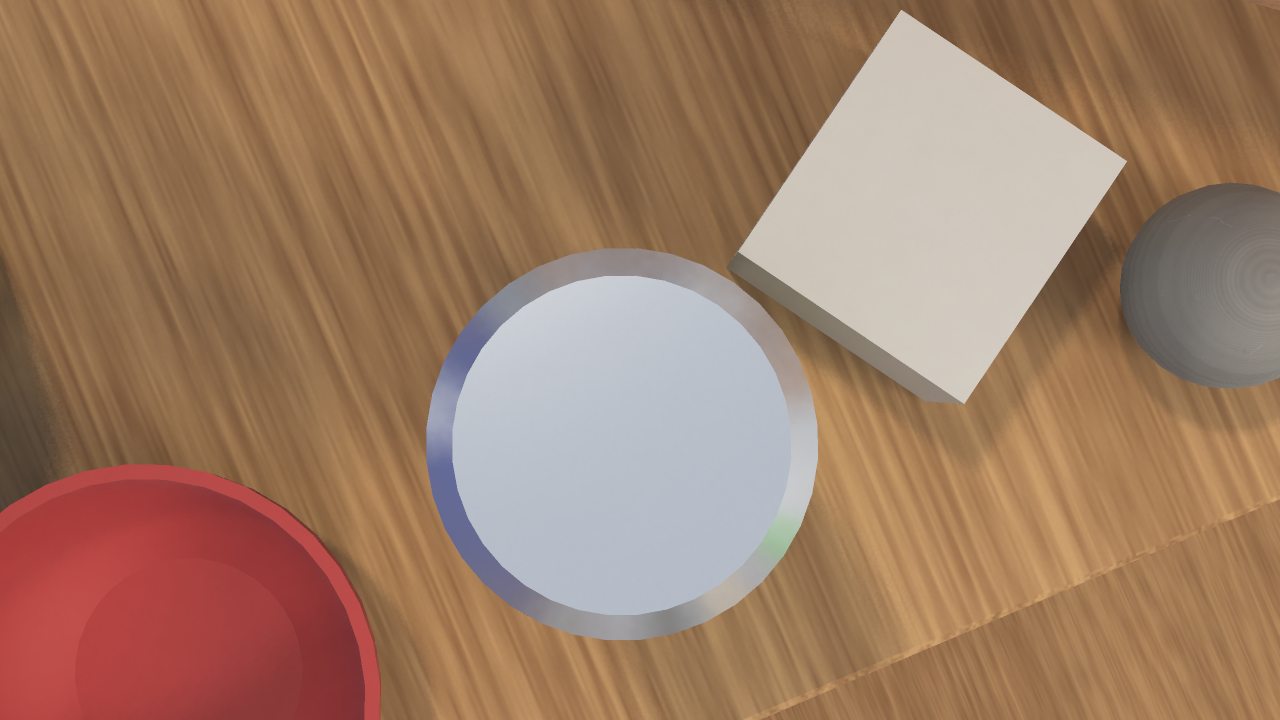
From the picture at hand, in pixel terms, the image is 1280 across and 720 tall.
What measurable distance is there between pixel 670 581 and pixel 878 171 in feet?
0.406

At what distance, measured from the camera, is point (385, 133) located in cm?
33.0

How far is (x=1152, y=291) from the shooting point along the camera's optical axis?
0.979 feet

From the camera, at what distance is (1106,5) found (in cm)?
33.0

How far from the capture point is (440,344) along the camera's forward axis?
32.9 centimetres

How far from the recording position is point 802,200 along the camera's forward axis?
0.290 metres

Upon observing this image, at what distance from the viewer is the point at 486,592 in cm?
32.8

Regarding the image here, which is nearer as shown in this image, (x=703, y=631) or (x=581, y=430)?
(x=581, y=430)

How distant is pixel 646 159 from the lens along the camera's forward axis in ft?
1.082

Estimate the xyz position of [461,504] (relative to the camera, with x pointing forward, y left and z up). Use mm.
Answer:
(195, 24, -19)

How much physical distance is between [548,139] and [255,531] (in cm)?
10.7

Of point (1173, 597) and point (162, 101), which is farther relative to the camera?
point (1173, 597)

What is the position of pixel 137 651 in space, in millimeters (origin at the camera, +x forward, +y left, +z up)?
(324, 111, -64)

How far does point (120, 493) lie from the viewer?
0.306m

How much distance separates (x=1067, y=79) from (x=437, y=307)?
15.0cm

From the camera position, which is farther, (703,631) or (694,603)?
(703,631)

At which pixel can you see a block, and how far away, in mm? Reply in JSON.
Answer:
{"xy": [926, 213], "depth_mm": 290}

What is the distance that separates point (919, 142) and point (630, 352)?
118 mm
